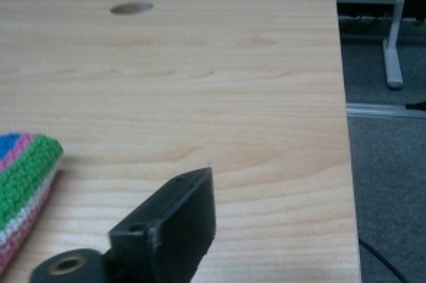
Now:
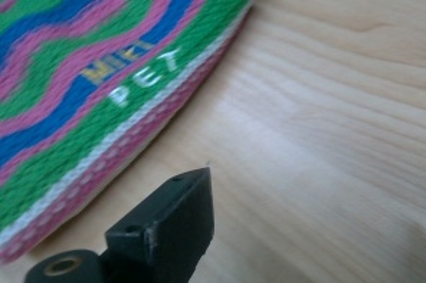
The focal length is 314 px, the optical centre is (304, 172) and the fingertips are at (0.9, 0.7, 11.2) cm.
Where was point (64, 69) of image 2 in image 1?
out of view
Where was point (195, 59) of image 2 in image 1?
out of view
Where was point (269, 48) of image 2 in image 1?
[89, 201]
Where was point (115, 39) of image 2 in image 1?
out of view
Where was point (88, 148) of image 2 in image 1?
out of view
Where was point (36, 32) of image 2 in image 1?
out of view
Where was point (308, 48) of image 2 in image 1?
[131, 188]
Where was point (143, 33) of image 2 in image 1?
out of view
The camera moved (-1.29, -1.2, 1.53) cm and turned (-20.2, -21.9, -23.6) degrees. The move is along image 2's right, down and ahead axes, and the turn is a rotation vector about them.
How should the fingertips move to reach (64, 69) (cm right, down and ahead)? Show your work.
Match in image 1: out of view, so can't triangulate
Depth ≈ 13.7 cm
Right of the camera = (x - centre x) · depth / focal length = (64 - 304) · 13.7 / 314 = -10.5 cm
Down from the camera = (y - centre y) · depth / focal length = (69 - 172) · 13.7 / 314 = -4.5 cm
Offset = (right, down, depth) - fingertips = (-10.5, -4.5, 13.7) - (0.9, 0.7, 11.2) = (-11.4, -5.2, 2.5) cm
Between the fingers? no
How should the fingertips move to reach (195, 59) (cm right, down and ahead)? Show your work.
Match in image 1: out of view, so can't triangulate
Depth ≈ 14.0 cm
Right of the camera = (x - centre x) · depth / focal length = (195 - 304) · 14.0 / 314 = -4.9 cm
Down from the camera = (y - centre y) · depth / focal length = (59 - 172) · 14.0 / 314 = -5.0 cm
Offset = (right, down, depth) - fingertips = (-4.9, -5.0, 14.0) - (0.9, 0.7, 11.2) = (-5.8, -5.7, 2.8) cm
Between the fingers? no
